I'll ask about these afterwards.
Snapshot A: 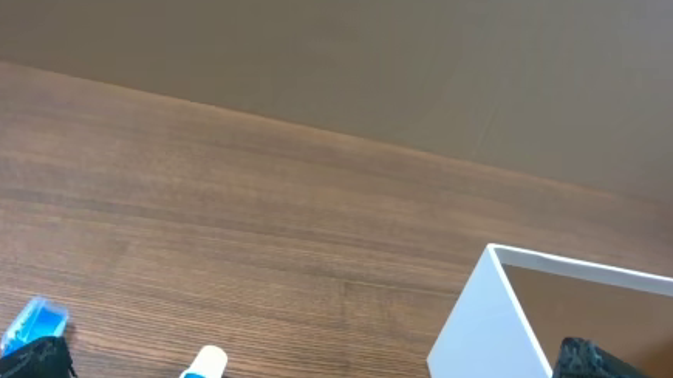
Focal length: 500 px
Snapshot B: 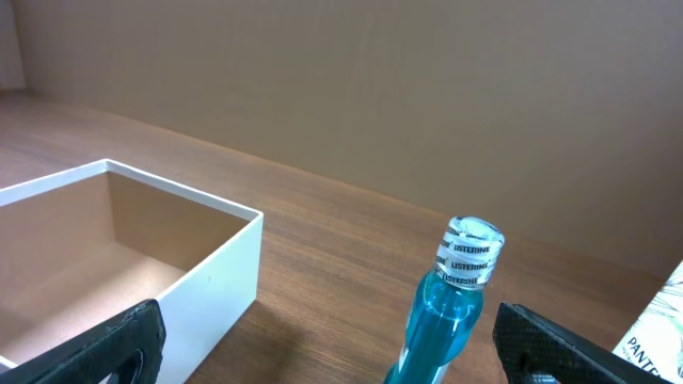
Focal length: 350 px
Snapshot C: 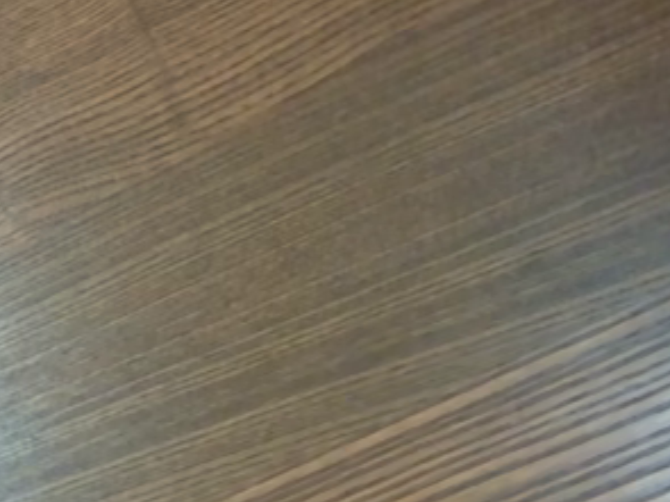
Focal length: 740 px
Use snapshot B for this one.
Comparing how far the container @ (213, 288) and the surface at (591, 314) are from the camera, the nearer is the container @ (213, 288).
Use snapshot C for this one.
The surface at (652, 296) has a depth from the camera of 27.0cm.
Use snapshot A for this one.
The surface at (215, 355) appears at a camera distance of 27.6cm.
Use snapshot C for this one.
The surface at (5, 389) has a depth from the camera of 26.0cm.
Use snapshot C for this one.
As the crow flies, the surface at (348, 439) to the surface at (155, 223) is 10.4cm.
